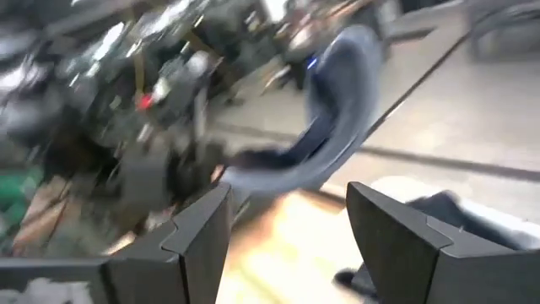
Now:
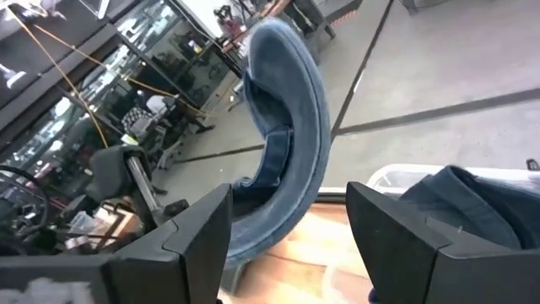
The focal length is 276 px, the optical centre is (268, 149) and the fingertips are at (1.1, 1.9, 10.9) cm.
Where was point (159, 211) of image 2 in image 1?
[203, 144]
